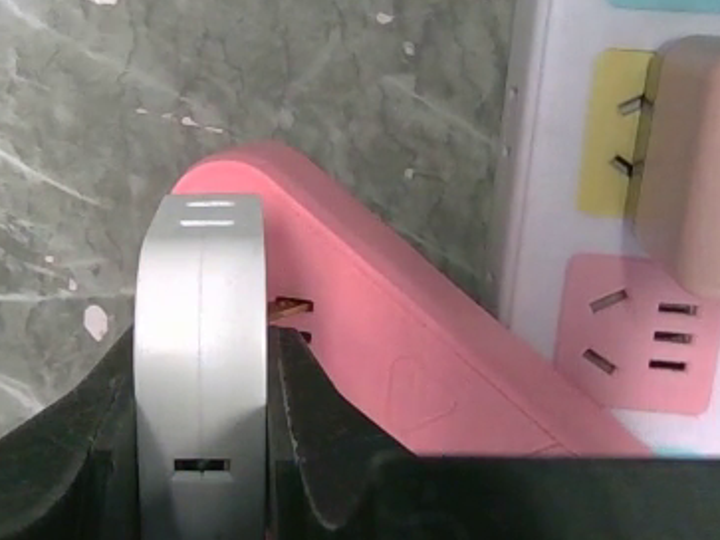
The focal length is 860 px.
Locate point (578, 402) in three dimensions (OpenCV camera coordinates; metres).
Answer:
(0.040, 0.025, 0.170)

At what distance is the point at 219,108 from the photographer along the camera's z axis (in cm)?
19.3

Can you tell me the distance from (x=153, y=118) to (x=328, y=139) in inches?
1.61

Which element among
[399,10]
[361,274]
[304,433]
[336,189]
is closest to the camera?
[304,433]

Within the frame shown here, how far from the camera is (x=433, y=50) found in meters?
0.202

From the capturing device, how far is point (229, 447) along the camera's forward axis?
0.105m

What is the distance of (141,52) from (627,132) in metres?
0.105

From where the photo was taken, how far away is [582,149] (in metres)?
0.184

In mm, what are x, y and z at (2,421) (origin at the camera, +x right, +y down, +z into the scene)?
(-86, 37, 199)

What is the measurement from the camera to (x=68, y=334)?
198 millimetres

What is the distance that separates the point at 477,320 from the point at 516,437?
2.3 centimetres

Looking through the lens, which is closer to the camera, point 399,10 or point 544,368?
point 544,368

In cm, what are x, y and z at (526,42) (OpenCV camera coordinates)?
(3.5, -4.9, 19.1)

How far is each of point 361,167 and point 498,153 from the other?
3.2 cm

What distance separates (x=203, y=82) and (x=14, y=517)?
0.452 ft

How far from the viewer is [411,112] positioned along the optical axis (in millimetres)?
204

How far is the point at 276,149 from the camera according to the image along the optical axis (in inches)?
7.34

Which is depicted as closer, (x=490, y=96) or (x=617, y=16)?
(x=617, y=16)

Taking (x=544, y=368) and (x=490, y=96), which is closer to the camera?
(x=544, y=368)

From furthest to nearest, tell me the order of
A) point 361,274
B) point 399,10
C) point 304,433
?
1. point 399,10
2. point 361,274
3. point 304,433

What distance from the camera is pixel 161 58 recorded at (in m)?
0.187

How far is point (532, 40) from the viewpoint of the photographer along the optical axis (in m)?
0.188
